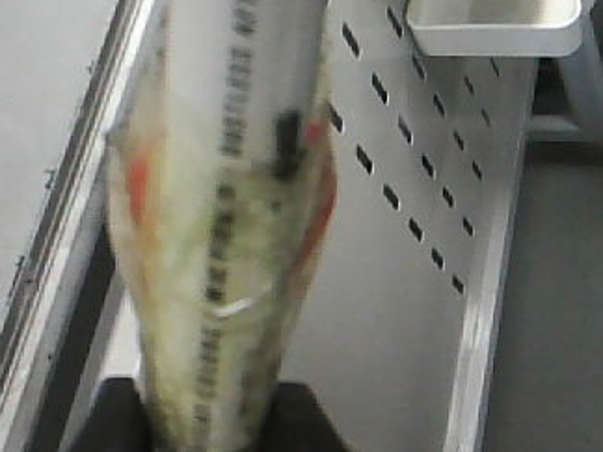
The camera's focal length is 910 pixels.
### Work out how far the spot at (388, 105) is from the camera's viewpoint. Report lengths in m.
The depth is 0.475 m.

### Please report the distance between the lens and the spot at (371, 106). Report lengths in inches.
I'd estimate 17.9 in.

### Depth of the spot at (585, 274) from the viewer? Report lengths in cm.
97.5 cm from the camera.

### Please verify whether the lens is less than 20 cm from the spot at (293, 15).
Yes.

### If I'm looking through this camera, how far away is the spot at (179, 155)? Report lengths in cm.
Maybe 9.5 cm.

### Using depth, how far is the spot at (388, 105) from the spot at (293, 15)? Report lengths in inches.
15.5 in or so.

